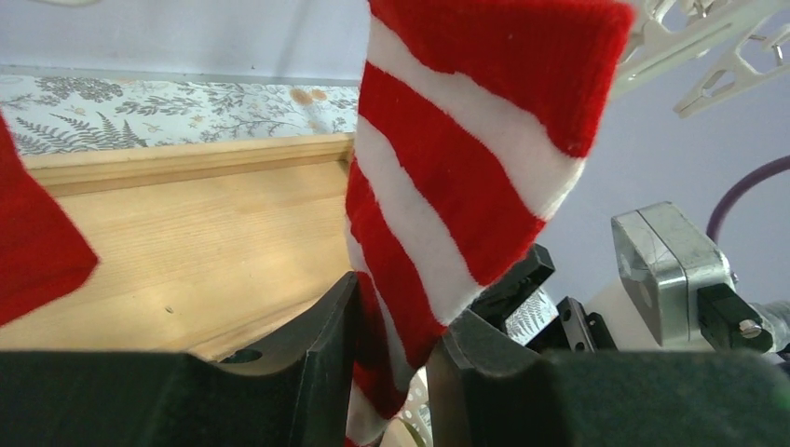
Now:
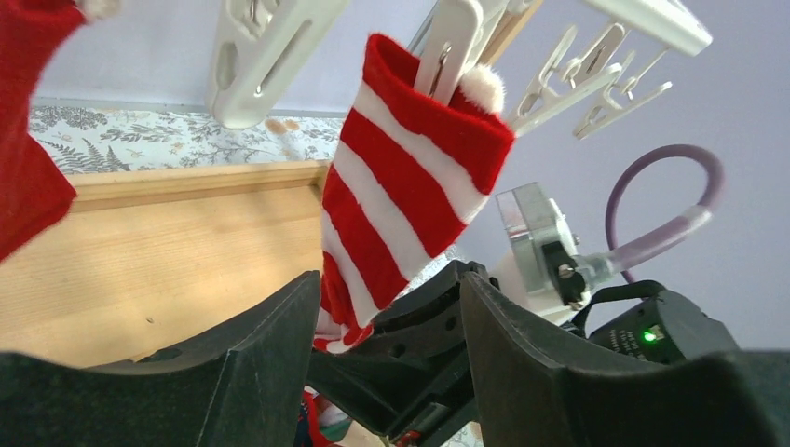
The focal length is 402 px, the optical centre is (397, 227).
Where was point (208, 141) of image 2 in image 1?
[229, 113]
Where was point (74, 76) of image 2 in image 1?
[85, 44]
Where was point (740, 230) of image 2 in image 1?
out of view
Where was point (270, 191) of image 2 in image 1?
[296, 167]
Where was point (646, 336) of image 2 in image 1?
out of view
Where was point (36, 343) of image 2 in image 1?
[50, 335]
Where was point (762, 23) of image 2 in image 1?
out of view
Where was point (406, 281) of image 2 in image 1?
moved
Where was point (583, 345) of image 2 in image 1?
on the gripper
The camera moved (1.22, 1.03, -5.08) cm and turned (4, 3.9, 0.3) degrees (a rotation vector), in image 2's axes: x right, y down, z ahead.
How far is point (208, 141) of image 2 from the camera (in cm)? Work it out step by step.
In image 1: (229, 113)
Lens distortion: small
Without the rotation = (229, 113) rotated by (-4, -3.9, -0.3) degrees = (199, 141)
Shift in x = 199 − 208 = -9 px, too small to triangulate
Depth ≈ 62.1 cm
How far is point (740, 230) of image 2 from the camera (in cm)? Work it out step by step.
In image 1: out of view, so can't triangulate
Depth ≈ 58.4 cm
